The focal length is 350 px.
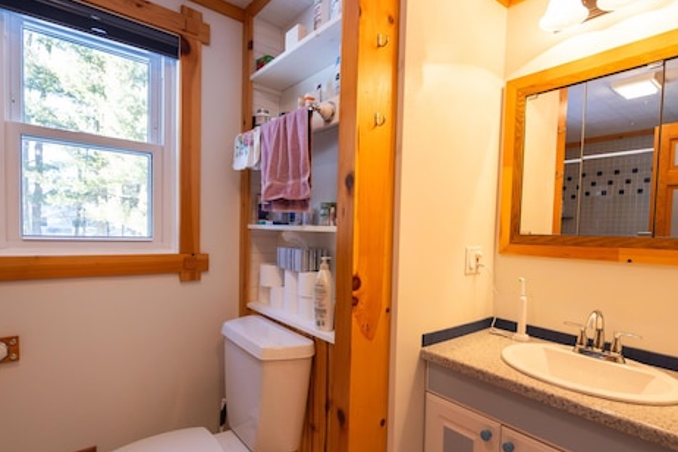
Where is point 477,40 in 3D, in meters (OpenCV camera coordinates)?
(0.58, -0.76, 1.49)

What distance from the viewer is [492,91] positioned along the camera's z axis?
1.57m

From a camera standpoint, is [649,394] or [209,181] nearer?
[649,394]

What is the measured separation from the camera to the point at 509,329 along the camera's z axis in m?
1.52

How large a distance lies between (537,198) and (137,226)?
1819 millimetres

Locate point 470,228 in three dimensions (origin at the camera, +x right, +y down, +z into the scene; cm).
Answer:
(57, 2, 150)

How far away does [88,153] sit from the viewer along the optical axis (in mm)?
1616

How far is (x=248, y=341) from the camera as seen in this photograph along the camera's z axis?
1372 millimetres

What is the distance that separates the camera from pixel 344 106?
4.05ft

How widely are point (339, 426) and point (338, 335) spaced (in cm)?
31

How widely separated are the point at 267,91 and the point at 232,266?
0.97 meters

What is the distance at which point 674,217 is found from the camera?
3.68 ft

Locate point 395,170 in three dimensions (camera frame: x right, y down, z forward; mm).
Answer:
(207, -190, 1268)

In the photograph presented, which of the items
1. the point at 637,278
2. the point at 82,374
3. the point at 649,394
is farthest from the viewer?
the point at 82,374

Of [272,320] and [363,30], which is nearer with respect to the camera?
[363,30]

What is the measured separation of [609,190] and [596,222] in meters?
0.13

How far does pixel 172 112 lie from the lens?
5.86 feet

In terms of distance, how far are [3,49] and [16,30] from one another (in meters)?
0.10

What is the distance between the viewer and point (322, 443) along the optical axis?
4.29ft

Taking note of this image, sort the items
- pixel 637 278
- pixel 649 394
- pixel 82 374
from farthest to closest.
pixel 82 374, pixel 637 278, pixel 649 394

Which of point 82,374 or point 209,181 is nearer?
point 82,374

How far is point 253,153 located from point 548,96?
131 centimetres

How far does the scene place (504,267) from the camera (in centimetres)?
156
